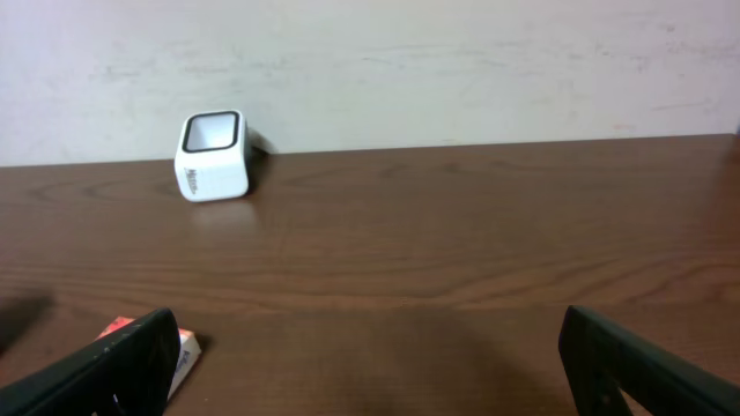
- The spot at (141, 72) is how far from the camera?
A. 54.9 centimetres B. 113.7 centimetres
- A.
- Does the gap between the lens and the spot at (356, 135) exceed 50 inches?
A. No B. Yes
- A.
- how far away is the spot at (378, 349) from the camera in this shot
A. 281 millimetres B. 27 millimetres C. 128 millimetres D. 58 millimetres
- A.
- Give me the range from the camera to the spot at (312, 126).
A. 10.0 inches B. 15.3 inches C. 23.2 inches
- C.
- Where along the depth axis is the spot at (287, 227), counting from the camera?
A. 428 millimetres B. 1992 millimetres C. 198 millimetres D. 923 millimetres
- A.
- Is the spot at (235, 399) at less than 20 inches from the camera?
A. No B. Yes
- B.
